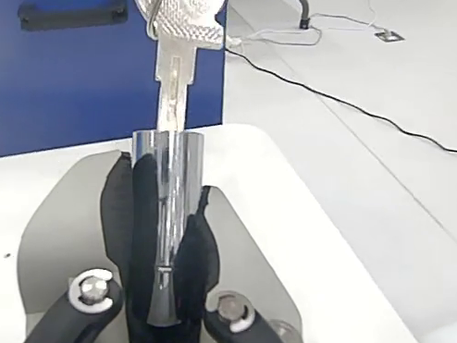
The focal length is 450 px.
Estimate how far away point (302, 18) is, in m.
2.539
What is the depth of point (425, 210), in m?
1.364
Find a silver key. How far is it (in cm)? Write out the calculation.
Location: (180, 6)
Edge pixels: (148, 30), (222, 30)
Size in the image = 222 - 148 = 74 px
Actual size ≈ 1.9 cm
Distance = focal length · actual size / size in the image = 450 · 1.9 / 74 = 11.6 cm
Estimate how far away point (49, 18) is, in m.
0.559
